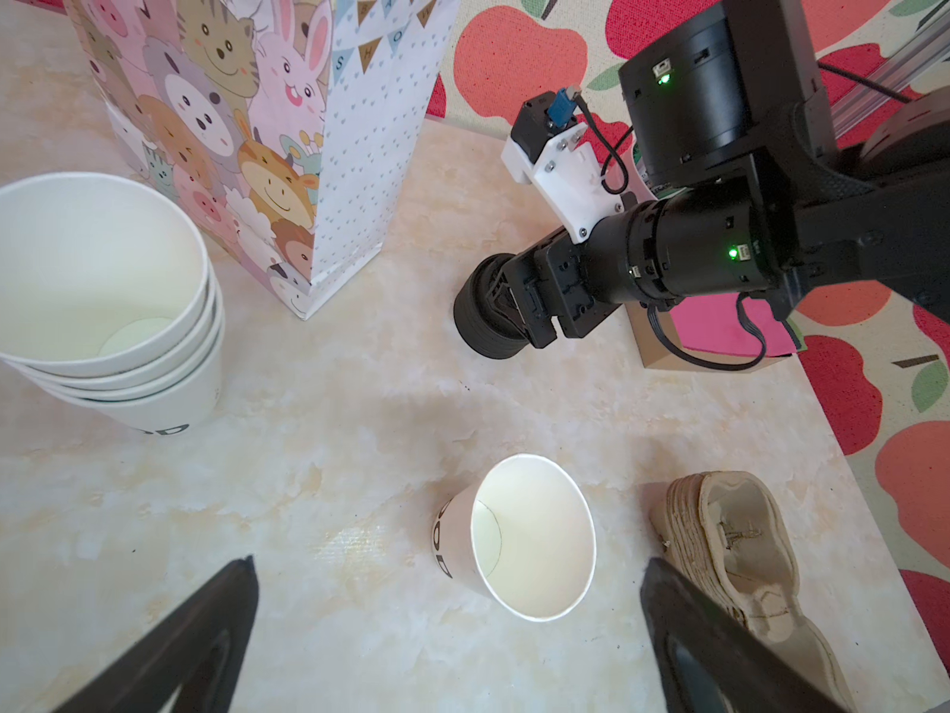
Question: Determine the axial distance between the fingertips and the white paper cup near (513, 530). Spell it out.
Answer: seventeen centimetres

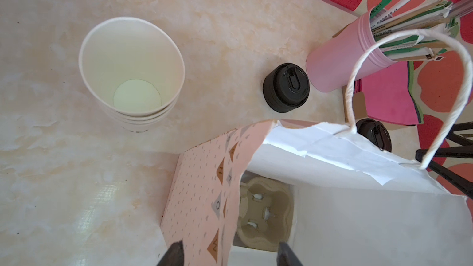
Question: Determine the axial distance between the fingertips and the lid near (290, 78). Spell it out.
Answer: thirty-four centimetres

